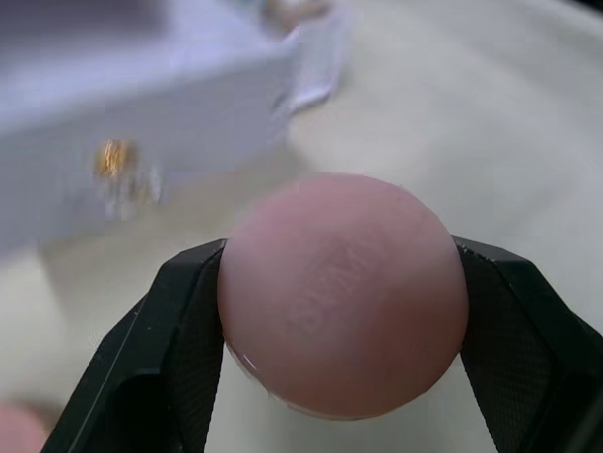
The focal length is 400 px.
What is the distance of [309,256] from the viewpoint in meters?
0.085

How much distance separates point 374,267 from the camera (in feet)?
0.274

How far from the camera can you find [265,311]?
0.266ft

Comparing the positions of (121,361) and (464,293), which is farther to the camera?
(464,293)

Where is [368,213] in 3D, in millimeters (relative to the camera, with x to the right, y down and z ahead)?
(15, -3, 90)

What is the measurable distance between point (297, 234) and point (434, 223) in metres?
0.032

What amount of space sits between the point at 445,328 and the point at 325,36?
0.853 feet

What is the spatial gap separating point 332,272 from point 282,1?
0.244m

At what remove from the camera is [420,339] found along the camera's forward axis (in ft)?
0.262

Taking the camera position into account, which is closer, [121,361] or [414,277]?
[121,361]

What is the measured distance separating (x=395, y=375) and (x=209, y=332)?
3.8 centimetres

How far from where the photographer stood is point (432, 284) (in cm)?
8.4

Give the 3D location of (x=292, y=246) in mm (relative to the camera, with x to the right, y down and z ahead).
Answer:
(-2, 4, 86)

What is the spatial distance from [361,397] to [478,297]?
0.103 ft

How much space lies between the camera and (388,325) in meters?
0.079

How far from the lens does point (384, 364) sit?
0.255 ft

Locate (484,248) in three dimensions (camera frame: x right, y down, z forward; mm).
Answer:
(40, 5, 88)

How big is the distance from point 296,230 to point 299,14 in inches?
9.35

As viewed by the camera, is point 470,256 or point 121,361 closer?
point 121,361

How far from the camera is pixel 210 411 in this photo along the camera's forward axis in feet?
0.267

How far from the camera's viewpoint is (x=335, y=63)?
307mm
